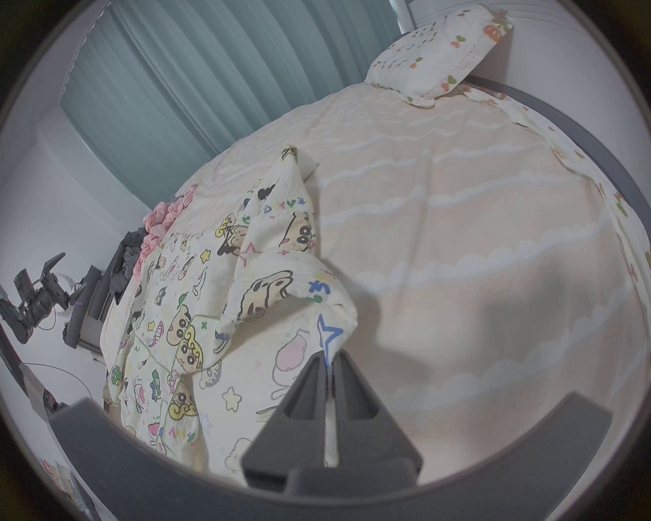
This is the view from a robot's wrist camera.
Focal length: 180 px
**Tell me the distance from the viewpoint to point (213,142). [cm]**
120.5

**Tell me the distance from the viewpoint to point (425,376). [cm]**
8.4

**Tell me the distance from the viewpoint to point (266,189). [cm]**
21.3

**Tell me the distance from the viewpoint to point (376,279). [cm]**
12.3

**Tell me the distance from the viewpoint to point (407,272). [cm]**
11.7

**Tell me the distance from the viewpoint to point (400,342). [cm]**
10.1

